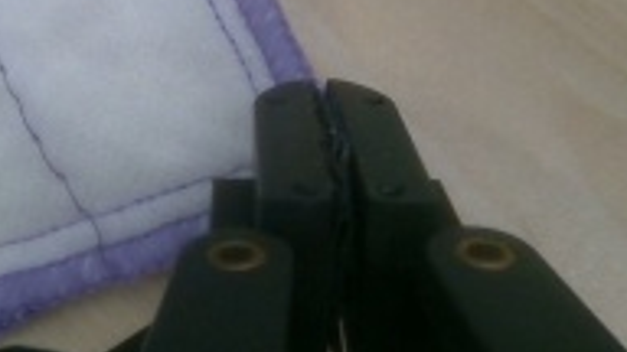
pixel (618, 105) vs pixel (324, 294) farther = Pixel (618, 105).
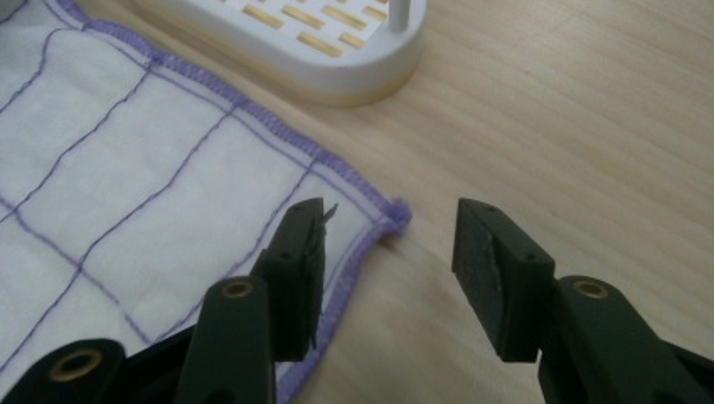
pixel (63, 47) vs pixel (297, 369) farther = Pixel (63, 47).
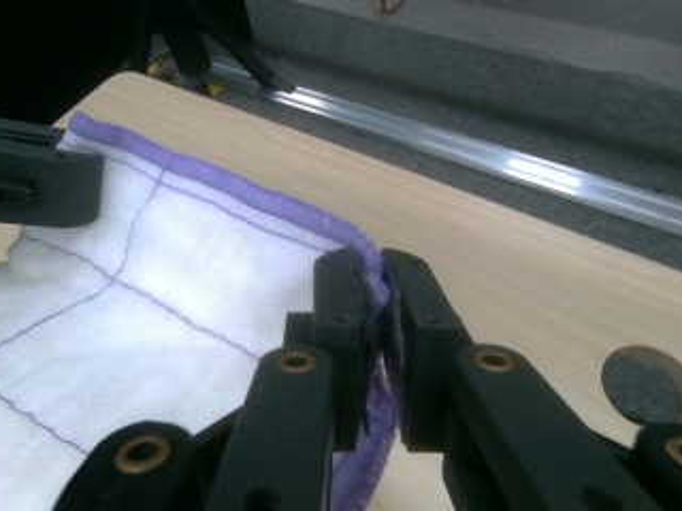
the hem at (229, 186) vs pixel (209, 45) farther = Pixel (209, 45).
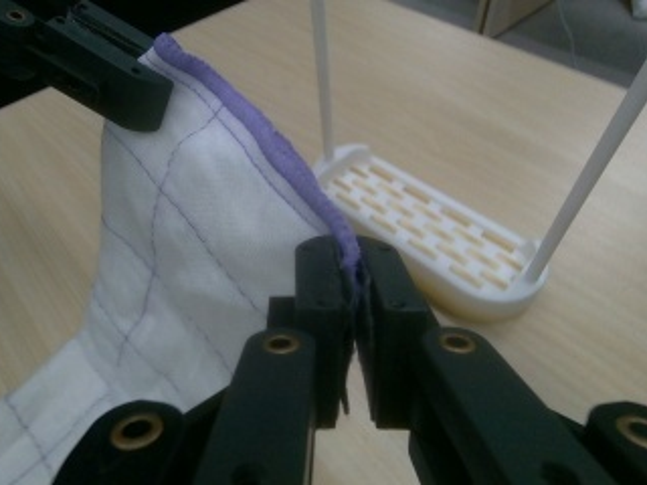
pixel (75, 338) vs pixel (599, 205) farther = Pixel (599, 205).
